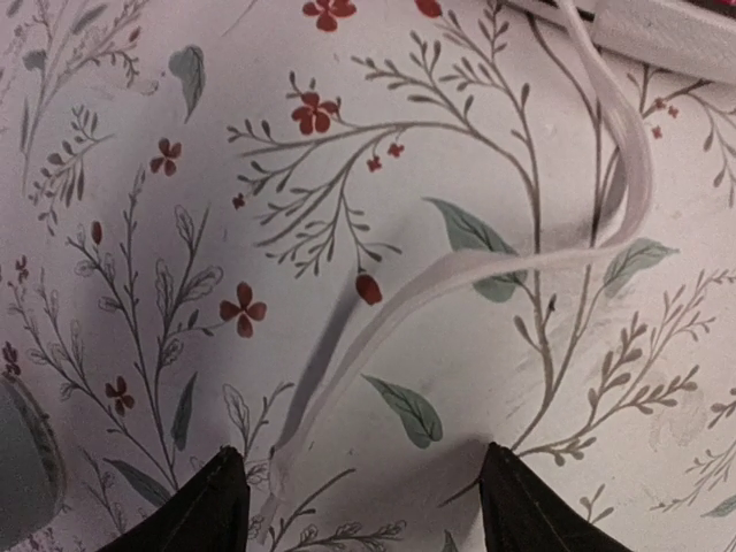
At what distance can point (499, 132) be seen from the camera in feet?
0.305

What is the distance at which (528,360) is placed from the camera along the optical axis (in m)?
0.093

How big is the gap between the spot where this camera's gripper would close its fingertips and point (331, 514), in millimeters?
27

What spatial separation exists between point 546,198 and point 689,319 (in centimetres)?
5.7

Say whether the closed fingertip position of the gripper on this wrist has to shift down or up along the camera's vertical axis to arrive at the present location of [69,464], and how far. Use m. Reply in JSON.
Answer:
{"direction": "down", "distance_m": 0.033}

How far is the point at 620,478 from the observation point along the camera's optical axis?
3.50 inches

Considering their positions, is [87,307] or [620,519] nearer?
[620,519]

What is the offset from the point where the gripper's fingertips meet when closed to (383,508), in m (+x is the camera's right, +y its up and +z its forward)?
(0.005, -0.018, 0.007)

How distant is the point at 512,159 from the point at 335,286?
0.056 m

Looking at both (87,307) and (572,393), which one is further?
(87,307)

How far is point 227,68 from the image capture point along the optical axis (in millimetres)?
105

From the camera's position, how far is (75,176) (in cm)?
11.6

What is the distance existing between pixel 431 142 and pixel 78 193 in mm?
124

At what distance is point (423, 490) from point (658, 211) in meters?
0.102

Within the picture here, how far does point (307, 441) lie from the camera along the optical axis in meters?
0.104

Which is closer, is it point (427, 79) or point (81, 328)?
point (427, 79)

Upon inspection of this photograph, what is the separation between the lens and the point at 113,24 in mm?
113

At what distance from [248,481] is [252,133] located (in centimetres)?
10.5

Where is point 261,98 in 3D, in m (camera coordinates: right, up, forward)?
(-0.030, 0.050, 0.103)

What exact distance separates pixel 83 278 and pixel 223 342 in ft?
0.209

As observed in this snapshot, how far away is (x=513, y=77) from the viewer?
92 mm

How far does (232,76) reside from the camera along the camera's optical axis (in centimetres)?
10.5

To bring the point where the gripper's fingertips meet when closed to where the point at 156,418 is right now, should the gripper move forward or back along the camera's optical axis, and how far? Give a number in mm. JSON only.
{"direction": "forward", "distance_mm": 19}

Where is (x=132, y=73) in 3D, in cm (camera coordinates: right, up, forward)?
(-8.3, 7.1, 11.1)

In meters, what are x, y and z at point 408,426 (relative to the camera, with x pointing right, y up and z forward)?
(0.012, -0.041, 0.099)
